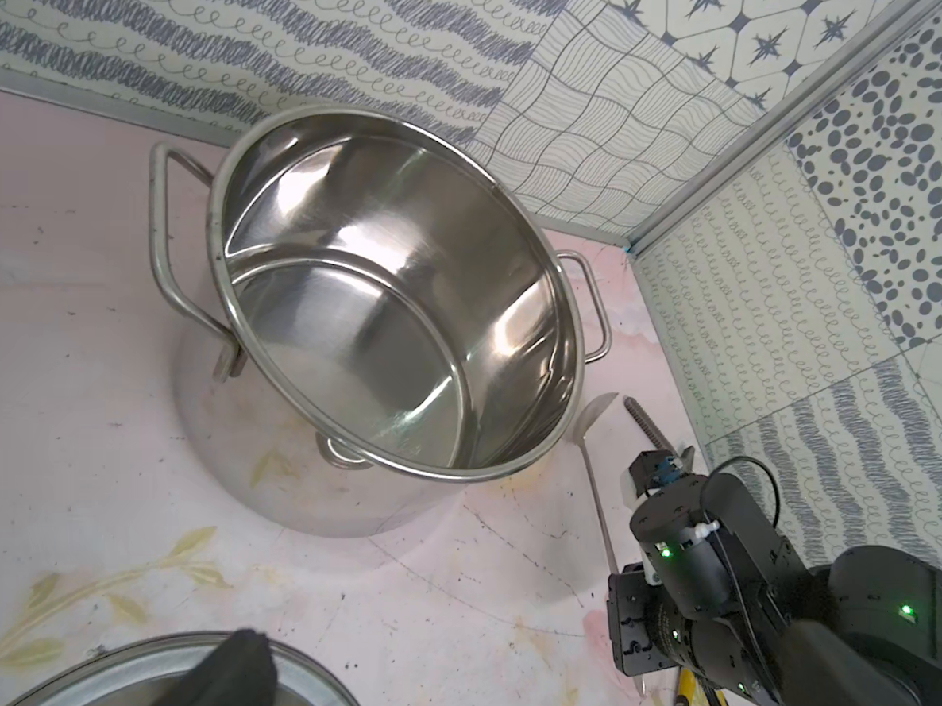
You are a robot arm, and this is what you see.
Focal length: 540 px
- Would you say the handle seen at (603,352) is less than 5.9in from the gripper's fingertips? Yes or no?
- no
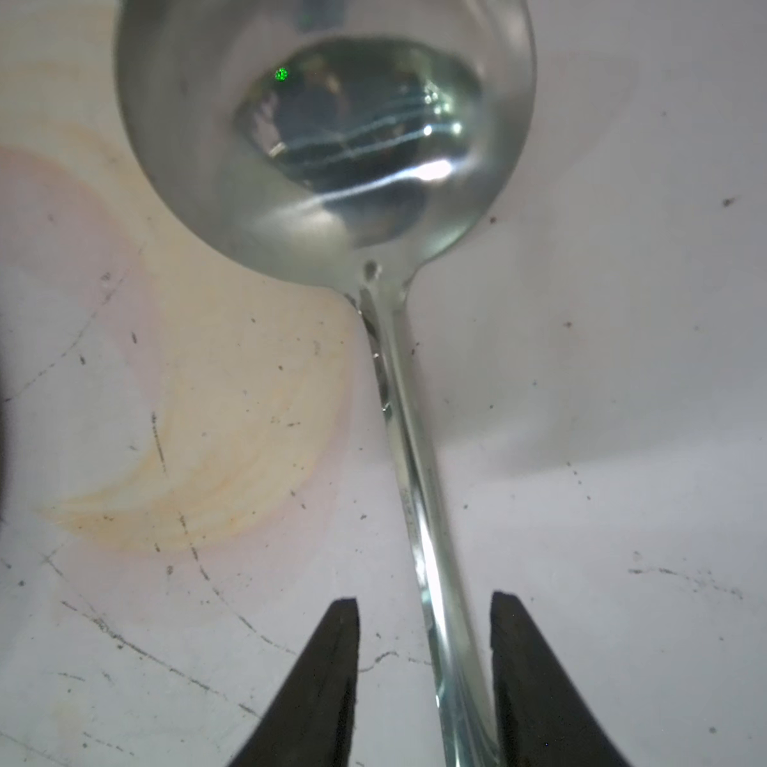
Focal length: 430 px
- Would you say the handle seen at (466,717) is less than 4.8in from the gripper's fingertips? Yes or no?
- yes
